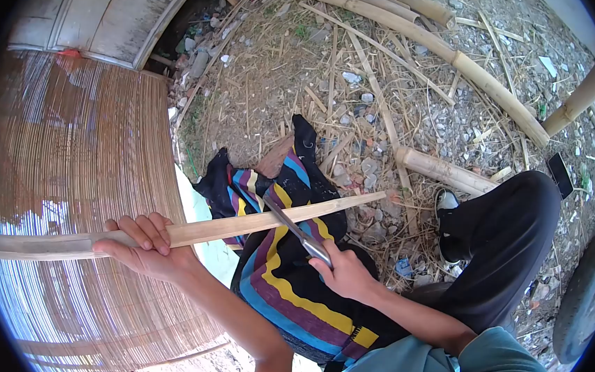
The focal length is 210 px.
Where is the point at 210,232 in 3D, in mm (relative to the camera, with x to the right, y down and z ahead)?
(-113, 61, 258)

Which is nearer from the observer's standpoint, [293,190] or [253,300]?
[253,300]

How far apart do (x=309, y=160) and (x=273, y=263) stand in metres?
0.456

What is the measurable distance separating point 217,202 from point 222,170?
0.176 metres

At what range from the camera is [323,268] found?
1.123 feet

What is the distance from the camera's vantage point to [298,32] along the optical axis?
90.8cm

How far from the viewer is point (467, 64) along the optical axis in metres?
0.481

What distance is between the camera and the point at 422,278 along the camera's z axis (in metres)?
0.605

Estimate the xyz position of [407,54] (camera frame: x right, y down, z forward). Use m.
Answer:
(0.449, -0.538, 0.671)

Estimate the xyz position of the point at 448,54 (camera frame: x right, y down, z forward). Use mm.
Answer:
(542, -471, 514)

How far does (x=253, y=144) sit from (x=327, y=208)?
0.742 metres

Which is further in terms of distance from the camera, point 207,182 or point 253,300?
point 207,182

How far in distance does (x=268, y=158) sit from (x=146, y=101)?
115.3 centimetres

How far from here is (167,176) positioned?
127.0 cm

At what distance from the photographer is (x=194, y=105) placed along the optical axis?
1.356m

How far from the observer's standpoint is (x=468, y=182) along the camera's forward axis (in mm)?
508

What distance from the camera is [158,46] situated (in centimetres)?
161.6

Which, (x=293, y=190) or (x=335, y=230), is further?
(x=293, y=190)

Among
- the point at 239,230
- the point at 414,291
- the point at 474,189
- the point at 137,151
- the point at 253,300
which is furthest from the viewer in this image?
the point at 137,151

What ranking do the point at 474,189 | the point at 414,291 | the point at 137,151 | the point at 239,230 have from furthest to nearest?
the point at 137,151
the point at 414,291
the point at 474,189
the point at 239,230

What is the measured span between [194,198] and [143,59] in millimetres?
1284

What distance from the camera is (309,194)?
78.3 cm

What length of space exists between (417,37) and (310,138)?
626 mm
